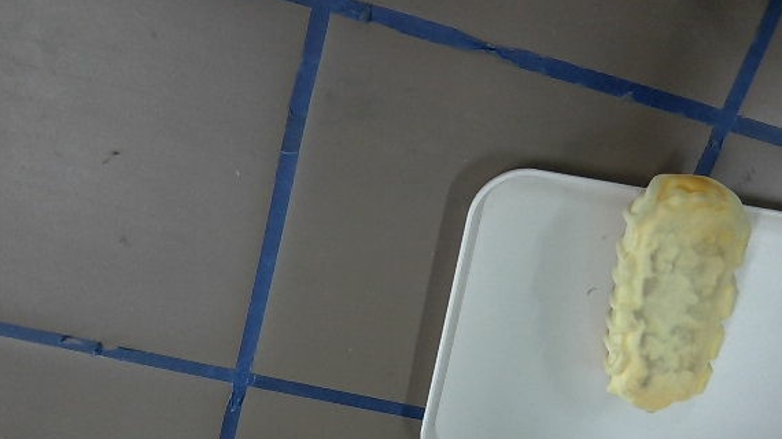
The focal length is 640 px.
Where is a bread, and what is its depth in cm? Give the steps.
Pixel: (686, 232)
Opposite edges: (614, 280), (733, 306)
Size in pixels = √((733 − 614)² + (306 − 280)²) = 122 px
Real size ≈ 6.7 cm
Distance = focal length × real size ÷ size in pixels = 640 × 6.7 ÷ 122 = 35.1 cm
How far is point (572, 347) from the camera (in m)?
0.415
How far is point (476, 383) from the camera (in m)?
0.421
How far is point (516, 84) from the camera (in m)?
0.352
